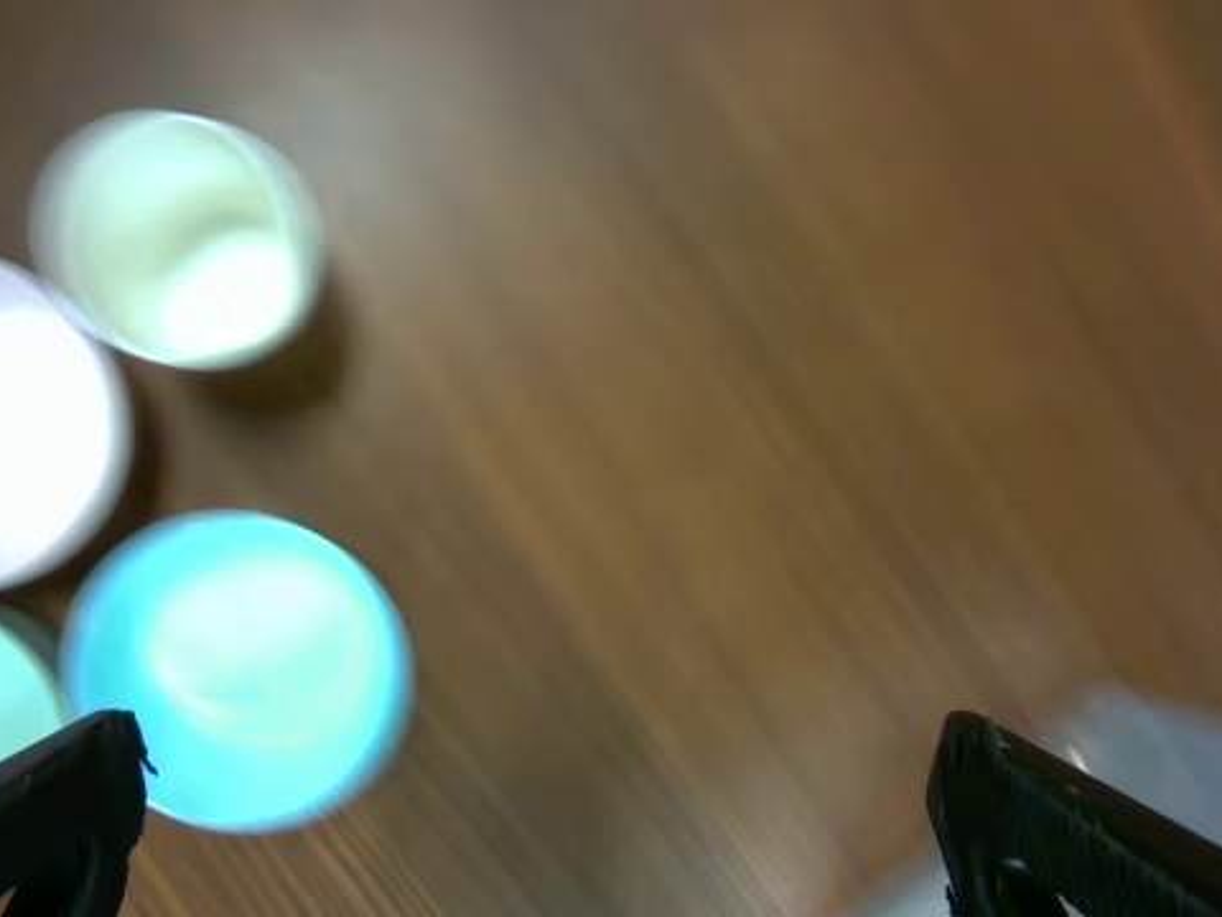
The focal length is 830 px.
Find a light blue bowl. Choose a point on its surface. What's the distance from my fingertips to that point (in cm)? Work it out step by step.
Where the fingertips would meet: pixel (536, 753), depth ~ 9.5 cm
Light blue bowl: pixel (232, 638), depth ~ 34.6 cm
Forward = object depth - fingertip depth = 34.6 - 9.5 = 25.1 cm
Right of the fingertips ~ -13.0 cm
Down from the fingertips ~ 4.1 cm
Total distance = sqrt(forward**2 + right**2 + down**2) = sqrt(25.1**2 + (-13.0)**2 + 4.1**2) = 28.6 cm
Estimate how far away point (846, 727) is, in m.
0.392
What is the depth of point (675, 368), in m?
0.369
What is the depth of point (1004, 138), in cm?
38.4
